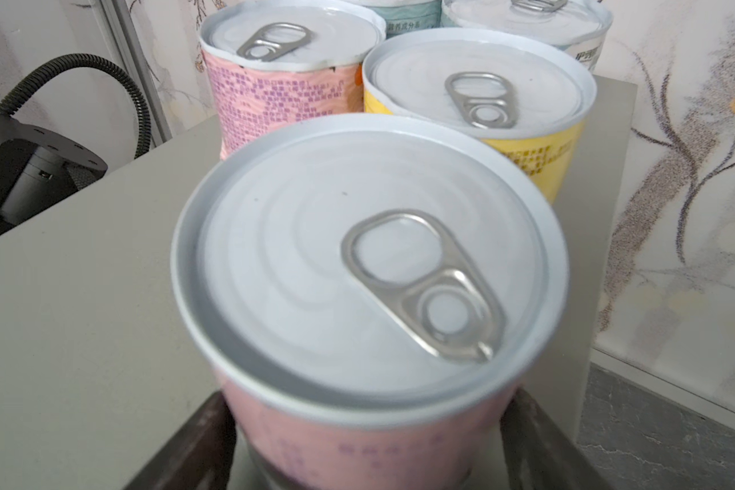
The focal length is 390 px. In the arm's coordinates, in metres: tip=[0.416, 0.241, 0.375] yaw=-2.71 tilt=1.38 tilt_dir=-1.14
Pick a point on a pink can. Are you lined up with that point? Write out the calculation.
Pink can: pixel (368, 280)
Where the gripper would land if lowered vertically: (362, 415)
Gap right in the image ~ 0.001 m
Gap up in the image ~ 0.002 m
Image right, in the arm's axes = (cos(yaw), sin(yaw)) = (cos(-2.71), sin(-2.71)) = (-0.908, -0.418)
Image up, in the arm's axes = (-sin(yaw), cos(yaw)) = (0.418, -0.908)
Move = gap right * image right + gap up * image up = 0.001 * (-0.908, -0.418) + 0.002 * (0.418, -0.908) = (0.000, -0.002) m
Goal = tip + move = (0.416, 0.241) + (0.000, -0.002) = (0.416, 0.239) m
Length of the move = sqrt(0.000**2 + (-0.002)**2) = 0.002 m
Lined up (within 0.02 m)? 0.002 < 0.02, so yes
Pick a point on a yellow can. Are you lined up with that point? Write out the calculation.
Yellow can: pixel (473, 102)
Where the gripper would land if lowered vertically: (362, 415)
Gap right in the image ~ 0.035 m
Gap up in the image ~ 0.066 m
Image right, in the arm's axes = (cos(yaw), sin(yaw)) = (cos(-2.71), sin(-2.71)) = (-0.908, -0.418)
Image up, in the arm's axes = (-sin(yaw), cos(yaw)) = (0.418, -0.908)
Move = gap right * image right + gap up * image up = 0.035 * (-0.908, -0.418) + 0.066 * (0.418, -0.908) = (-0.004, -0.075) m
Goal = tip + move = (0.416, 0.241) + (-0.004, -0.075) = (0.412, 0.166) m
Length of the move = sqrt((-0.004)**2 + (-0.075)**2) = 0.075 m
Lined up (within 0.02 m)? 0.075 >= 0.02, so no
